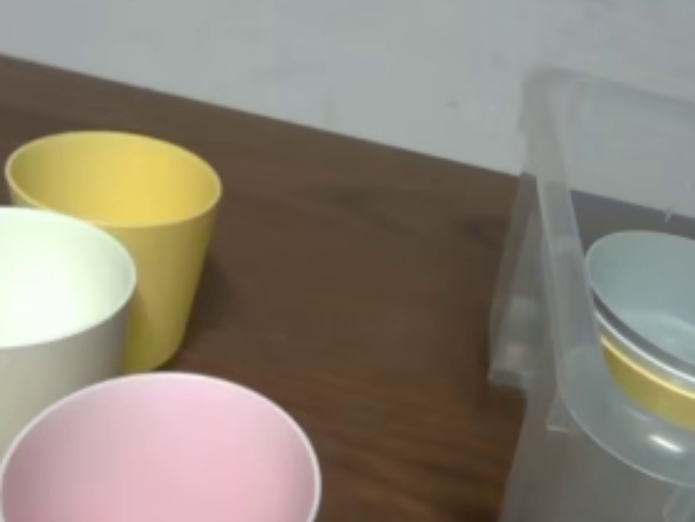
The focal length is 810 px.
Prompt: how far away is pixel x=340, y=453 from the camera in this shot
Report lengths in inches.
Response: 13.4

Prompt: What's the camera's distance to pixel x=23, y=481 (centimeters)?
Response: 20.9

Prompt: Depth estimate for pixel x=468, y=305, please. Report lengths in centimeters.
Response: 45.2

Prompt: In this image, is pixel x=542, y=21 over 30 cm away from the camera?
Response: yes

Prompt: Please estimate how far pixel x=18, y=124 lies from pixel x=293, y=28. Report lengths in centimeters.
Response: 18.8

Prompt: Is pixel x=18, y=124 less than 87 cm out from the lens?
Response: yes

